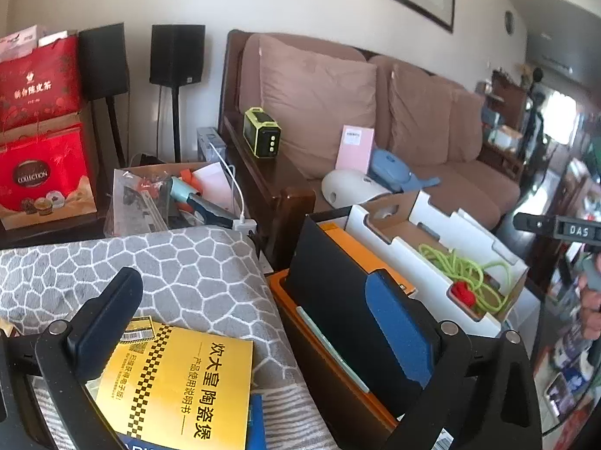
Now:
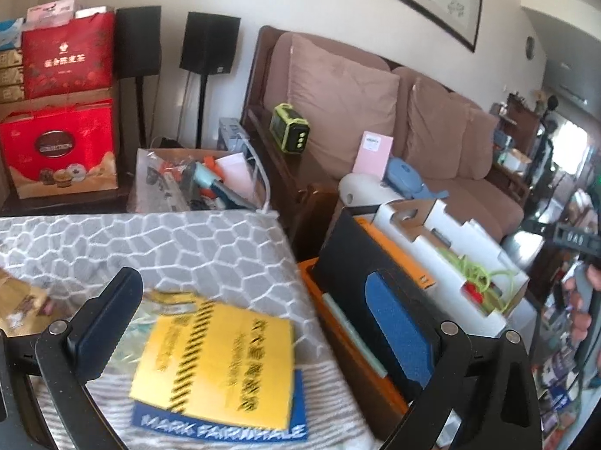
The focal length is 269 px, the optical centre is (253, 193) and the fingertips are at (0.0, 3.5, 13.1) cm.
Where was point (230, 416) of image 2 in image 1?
[186, 443]
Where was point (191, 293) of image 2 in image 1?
[150, 318]
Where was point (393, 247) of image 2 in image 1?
[365, 254]
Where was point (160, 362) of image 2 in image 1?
[117, 389]
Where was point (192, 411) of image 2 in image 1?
[148, 437]
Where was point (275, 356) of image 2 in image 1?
[232, 382]
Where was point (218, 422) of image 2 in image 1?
[174, 448]
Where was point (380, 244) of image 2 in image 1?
[347, 253]
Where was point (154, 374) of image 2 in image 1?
[112, 400]
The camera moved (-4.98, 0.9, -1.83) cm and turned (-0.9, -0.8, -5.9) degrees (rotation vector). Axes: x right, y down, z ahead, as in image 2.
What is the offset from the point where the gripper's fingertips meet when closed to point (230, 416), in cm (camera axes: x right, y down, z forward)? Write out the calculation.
In image 1: (186, 443)
Lens distortion: too large to triangulate
Estimated depth ≈ 15.1 cm
Right of the camera ≈ -1.7 cm
Down from the camera ≈ 16.9 cm
Offset = (right, down, depth) - fingertips = (-1.7, 16.9, 15.1) - (0.0, 3.5, 13.1) = (-1.7, 13.4, 2.0) cm
If I closed now, would that point be between the fingertips? no
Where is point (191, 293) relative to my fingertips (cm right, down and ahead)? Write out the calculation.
In image 1: (150, 318)
Lens distortion: too large to triangulate
Estimated depth ≈ 25.6 cm
Right of the camera ≈ -6.3 cm
Down from the camera ≈ 10.1 cm
Offset = (right, down, depth) - fingertips = (-6.3, 10.1, 25.6) - (0.0, 3.5, 13.1) = (-6.3, 6.6, 12.5) cm
If I closed now, would that point be between the fingertips? no
